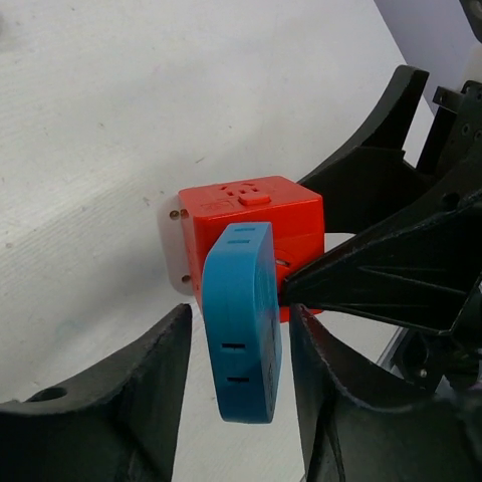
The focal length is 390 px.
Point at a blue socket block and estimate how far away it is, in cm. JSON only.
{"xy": [240, 306], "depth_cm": 11.4}
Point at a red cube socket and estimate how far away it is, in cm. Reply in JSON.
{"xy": [273, 200], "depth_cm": 17.3}
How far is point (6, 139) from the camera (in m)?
0.25
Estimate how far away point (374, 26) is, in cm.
54.3
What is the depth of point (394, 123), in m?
0.22
